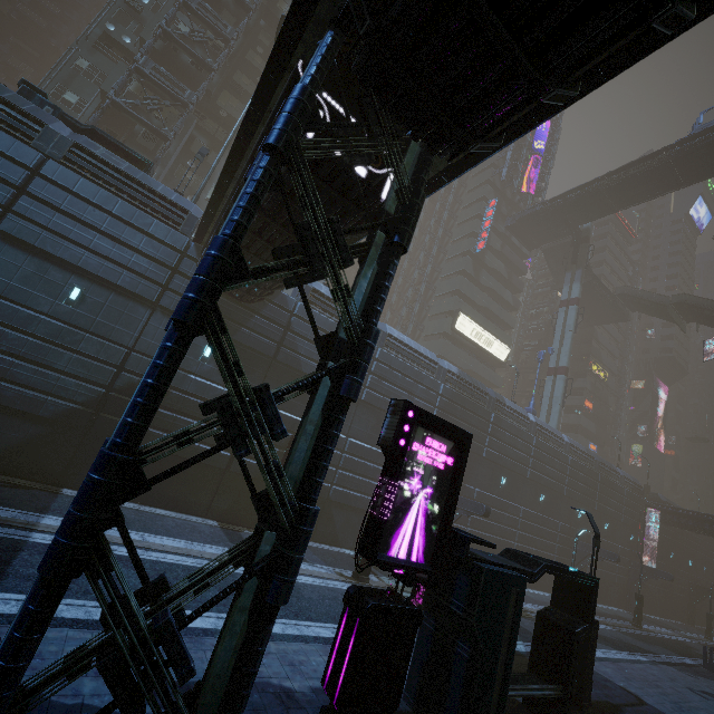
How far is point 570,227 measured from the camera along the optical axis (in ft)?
147

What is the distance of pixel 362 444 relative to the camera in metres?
21.6

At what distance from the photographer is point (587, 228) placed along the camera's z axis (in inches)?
1791

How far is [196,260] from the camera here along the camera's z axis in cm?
1742

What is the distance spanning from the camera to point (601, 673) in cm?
1477

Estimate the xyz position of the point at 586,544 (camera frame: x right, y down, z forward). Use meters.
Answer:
(20.57, 16.87, 32.03)

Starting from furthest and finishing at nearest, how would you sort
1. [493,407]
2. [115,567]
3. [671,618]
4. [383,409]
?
[671,618]
[493,407]
[383,409]
[115,567]

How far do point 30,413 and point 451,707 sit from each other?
1664 centimetres

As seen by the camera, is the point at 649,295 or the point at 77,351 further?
the point at 649,295

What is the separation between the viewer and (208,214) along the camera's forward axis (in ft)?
49.4

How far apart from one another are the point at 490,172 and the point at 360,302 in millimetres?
53176

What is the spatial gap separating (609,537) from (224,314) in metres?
43.4

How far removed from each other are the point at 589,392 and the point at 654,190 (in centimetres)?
3016

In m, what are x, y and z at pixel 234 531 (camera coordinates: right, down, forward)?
(-5.63, 8.05, 16.45)

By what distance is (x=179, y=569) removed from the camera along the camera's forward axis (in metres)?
10.7

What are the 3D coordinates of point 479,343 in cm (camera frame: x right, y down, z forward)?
(1552, -177, 4534)

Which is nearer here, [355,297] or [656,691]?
[355,297]

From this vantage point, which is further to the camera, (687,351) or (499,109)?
(687,351)

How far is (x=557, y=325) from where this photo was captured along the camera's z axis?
141 ft

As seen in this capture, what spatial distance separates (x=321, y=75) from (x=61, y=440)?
1618 centimetres

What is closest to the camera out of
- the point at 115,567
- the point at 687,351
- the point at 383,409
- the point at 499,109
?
the point at 115,567

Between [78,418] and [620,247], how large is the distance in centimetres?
8260

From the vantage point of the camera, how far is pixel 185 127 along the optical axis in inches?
1170
